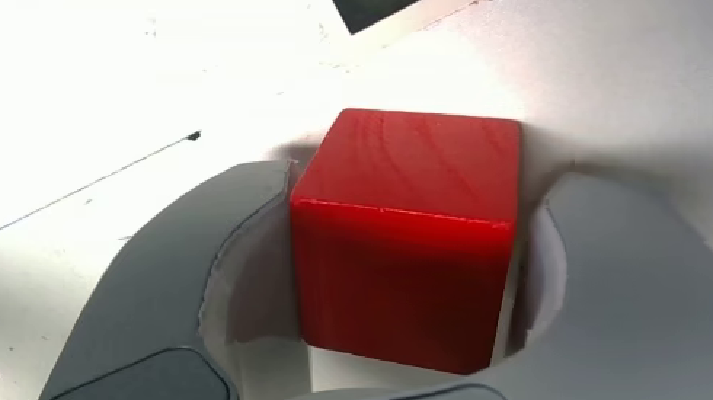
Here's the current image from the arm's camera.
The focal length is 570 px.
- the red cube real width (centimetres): 4.0
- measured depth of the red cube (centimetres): 10.2
